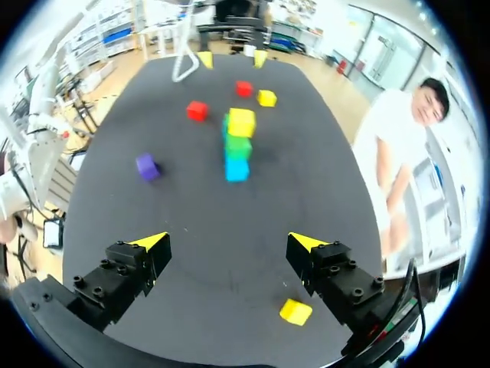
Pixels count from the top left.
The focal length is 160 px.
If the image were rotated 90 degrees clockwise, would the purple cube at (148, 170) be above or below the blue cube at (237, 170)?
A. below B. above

B

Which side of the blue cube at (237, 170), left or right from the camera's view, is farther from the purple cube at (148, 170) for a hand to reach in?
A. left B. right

B

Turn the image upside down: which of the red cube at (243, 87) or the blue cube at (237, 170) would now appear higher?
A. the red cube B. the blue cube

B

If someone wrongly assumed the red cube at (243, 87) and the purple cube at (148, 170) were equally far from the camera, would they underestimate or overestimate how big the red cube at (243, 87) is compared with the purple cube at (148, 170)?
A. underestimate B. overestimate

A

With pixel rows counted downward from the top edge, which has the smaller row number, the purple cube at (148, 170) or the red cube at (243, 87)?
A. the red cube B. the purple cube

A

